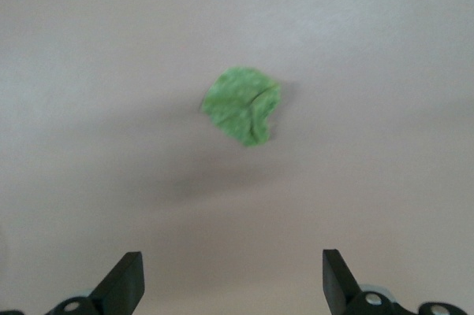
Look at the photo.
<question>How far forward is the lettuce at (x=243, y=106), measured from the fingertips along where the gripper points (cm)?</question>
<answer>25.1cm</answer>
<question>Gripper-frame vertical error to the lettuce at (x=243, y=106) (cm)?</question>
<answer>8.0cm up</answer>
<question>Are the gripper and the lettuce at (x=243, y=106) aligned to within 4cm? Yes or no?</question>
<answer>No</answer>
